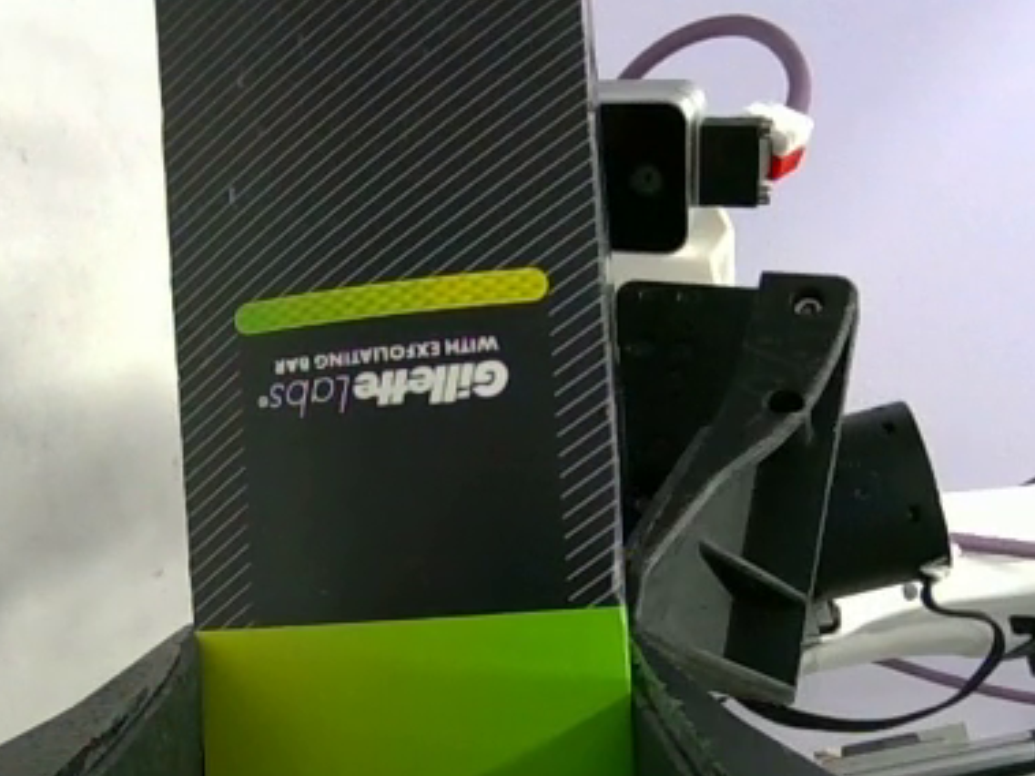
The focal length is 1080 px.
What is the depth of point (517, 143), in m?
0.125
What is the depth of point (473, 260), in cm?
12.5
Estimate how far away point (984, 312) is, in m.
0.783
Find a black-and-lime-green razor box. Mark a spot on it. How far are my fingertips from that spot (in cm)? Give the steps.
Where the fingertips would meet: pixel (425, 647), depth ≈ 14.9 cm
Black-and-lime-green razor box: pixel (397, 340), depth ≈ 12.5 cm
Ahead = object depth - fingertip depth = 12.5 - 14.9 = -2.4 cm
Right of the fingertips ≈ -0.2 cm
Down from the fingertips ≈ -3.8 cm
Straight-line distance = √(ahead² + right² + down²) = √((-2.4)² + (-0.2)² + (-3.8)²) = 4.5 cm
